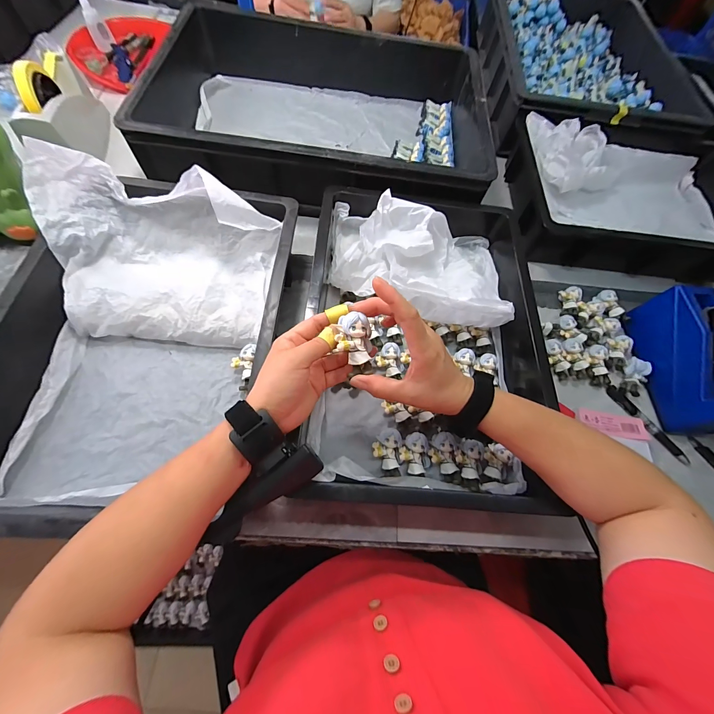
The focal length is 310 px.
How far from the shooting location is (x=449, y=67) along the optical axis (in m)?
0.63

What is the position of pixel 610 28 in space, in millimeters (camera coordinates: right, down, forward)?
(633, -821, 762)

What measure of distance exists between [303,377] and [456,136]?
2.141 feet

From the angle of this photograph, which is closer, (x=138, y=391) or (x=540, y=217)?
(x=138, y=391)

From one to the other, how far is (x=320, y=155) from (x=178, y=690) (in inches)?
55.69

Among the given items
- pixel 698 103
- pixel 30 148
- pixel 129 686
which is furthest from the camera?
pixel 698 103

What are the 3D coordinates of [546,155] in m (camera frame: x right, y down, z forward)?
(0.354, -0.378, 0.571)

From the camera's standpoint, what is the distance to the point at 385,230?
47.0cm

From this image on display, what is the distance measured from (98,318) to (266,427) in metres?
0.32

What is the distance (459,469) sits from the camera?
1.258 ft

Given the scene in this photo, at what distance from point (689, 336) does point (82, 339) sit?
2.670 feet

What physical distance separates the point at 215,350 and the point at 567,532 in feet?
1.68

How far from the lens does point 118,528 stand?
0.22m

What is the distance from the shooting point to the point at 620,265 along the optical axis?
0.50 m

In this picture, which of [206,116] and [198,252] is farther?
[206,116]

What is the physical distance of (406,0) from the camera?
1.62 m

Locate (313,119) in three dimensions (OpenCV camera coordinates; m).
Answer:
(-0.094, -0.509, 0.655)

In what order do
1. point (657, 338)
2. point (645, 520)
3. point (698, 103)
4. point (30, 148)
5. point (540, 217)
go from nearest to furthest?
point (645, 520) → point (30, 148) → point (657, 338) → point (540, 217) → point (698, 103)

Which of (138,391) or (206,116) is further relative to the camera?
(206,116)

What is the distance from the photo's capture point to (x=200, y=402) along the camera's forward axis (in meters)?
0.40

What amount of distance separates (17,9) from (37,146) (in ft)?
2.06

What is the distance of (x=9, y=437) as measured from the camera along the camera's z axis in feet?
1.16

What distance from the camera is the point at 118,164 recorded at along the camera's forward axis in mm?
554
